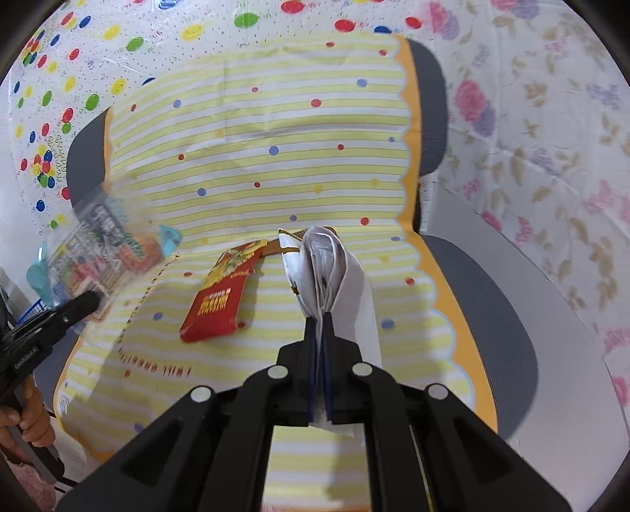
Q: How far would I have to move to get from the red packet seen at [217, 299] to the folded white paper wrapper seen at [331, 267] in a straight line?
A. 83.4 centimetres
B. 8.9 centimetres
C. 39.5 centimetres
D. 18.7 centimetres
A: D.
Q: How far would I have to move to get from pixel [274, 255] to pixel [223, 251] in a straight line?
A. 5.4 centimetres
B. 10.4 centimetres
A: B.
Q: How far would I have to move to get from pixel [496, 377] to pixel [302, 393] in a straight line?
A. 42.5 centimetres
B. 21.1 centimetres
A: B.
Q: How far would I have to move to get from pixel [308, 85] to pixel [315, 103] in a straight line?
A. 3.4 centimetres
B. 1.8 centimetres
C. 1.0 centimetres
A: A.
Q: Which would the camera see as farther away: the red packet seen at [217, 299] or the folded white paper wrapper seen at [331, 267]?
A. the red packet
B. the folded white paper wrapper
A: A.
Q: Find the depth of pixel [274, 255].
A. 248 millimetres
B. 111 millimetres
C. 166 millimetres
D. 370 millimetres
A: D.
